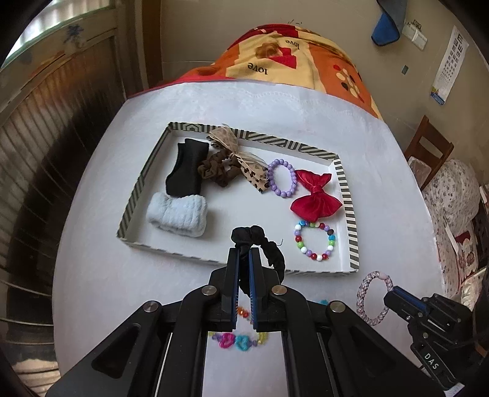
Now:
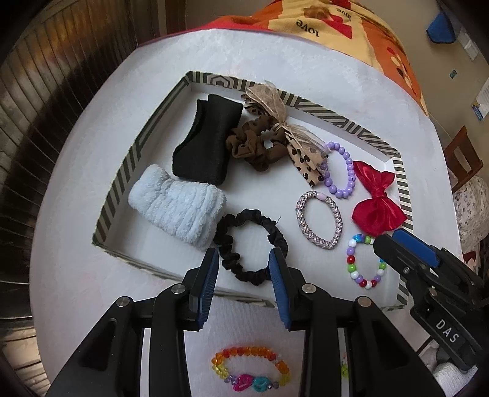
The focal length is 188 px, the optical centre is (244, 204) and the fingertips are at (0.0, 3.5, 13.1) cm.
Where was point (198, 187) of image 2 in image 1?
[189, 198]
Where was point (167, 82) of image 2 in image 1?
[155, 130]
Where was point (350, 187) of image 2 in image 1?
[292, 189]
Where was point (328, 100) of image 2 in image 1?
[274, 127]
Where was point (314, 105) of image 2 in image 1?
[259, 134]
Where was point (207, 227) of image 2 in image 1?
[200, 216]
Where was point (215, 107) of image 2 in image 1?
[189, 147]
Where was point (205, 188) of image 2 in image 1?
[193, 197]
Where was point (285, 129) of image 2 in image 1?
[237, 156]
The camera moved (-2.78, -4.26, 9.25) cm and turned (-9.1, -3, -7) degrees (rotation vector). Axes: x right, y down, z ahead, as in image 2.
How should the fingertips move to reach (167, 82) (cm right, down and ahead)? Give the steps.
Same point in image 1: (155, 130)
Lens distortion: too large to triangulate
Estimated depth ≈ 21.7 cm
Right of the camera ≈ -11.3 cm
Down from the camera ≈ -17.9 cm
Offset = (right, down, depth) - fingertips = (-11.3, -17.9, 21.7) - (0.0, 3.5, 13.1) = (-11.3, -21.4, 8.6) cm
Between the fingers? no
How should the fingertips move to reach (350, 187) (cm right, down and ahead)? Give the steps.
Same point in image 1: (292, 189)
Lens distortion: too large to triangulate
Estimated depth ≈ 20.3 cm
Right of the camera ≈ 12.9 cm
Down from the camera ≈ -2.1 cm
Offset = (right, down, depth) - fingertips = (12.9, -2.1, 20.3) - (0.0, 3.5, 13.1) = (12.9, -5.6, 7.2) cm
Between the fingers? no
